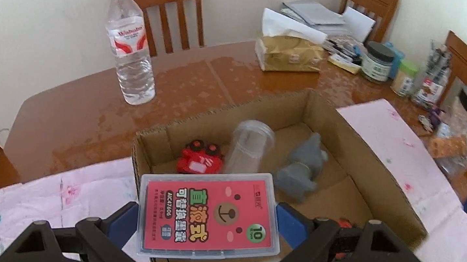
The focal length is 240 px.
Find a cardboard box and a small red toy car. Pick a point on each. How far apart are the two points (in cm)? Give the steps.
Cardboard box: pixel (358, 190), depth ≈ 25.8 cm
Small red toy car: pixel (201, 159), depth ≈ 27.8 cm
Difference in the image plane ≈ 19.9 cm
Depth difference = 27.8 - 25.8 = 2.0 cm
Total distance = sqrt(difference in the image plane^2 + depth difference^2) = sqrt(19.9^2 + 2.0^2) = 20.0 cm
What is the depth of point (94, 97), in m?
0.450
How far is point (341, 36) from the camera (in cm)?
57.2
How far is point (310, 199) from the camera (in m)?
0.261
